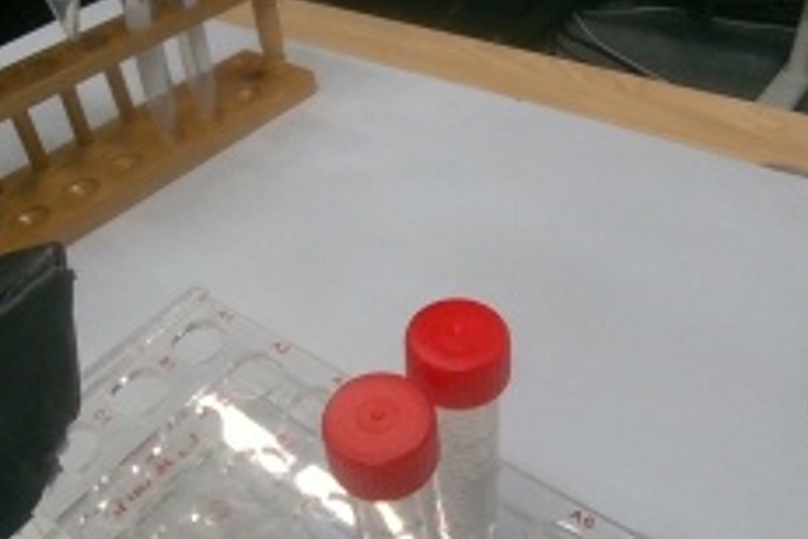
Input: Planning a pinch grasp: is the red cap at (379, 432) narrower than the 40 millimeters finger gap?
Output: Yes
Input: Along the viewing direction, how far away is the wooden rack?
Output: 398 millimeters
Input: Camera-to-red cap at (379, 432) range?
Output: 133 millimeters
